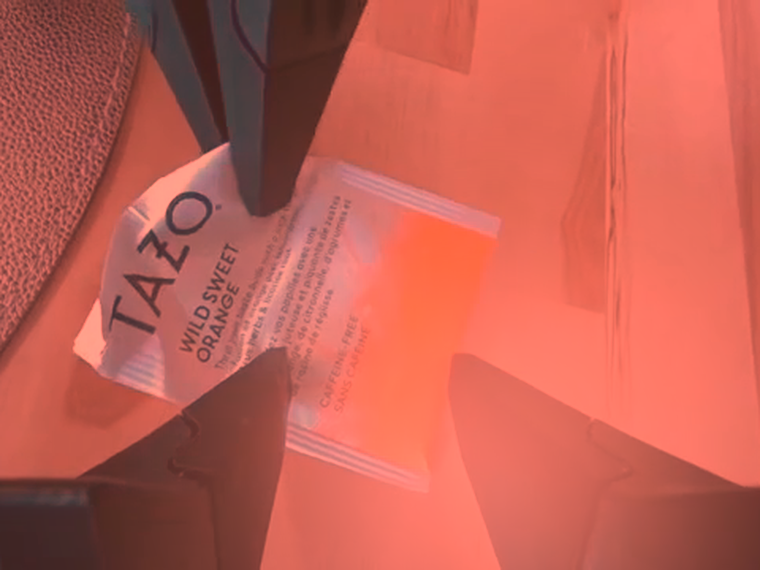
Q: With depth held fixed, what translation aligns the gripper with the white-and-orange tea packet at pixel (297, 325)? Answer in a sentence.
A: Centering the claw on the white-and-orange tea packet at pixel (297, 325) means moving it 1.7 cm to the left and 1.1 cm up.
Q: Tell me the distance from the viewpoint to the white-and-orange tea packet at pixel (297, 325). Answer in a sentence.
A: The scene depth at the white-and-orange tea packet at pixel (297, 325) is 10.8 cm.
